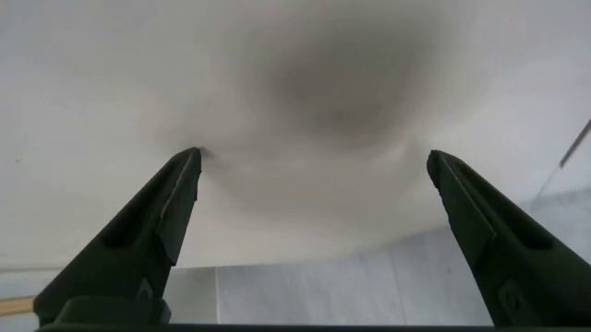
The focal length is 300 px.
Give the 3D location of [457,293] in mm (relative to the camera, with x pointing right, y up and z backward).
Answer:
(328, -261, -613)

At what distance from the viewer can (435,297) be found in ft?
2.079

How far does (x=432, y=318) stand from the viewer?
2.060ft

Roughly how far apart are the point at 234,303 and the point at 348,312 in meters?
0.367

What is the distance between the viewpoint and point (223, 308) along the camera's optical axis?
3.046 feet

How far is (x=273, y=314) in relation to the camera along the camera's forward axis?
845mm

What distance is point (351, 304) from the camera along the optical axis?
0.732 m

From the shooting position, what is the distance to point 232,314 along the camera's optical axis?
0.913 m

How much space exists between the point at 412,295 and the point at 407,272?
0.157 ft

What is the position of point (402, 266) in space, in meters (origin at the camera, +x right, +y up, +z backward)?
(0.241, -0.229, -0.687)

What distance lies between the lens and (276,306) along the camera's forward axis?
848 millimetres

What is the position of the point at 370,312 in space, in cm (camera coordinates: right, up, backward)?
(17.4, -34.1, -70.1)

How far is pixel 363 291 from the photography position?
2.371 ft

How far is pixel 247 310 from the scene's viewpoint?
2.892 ft
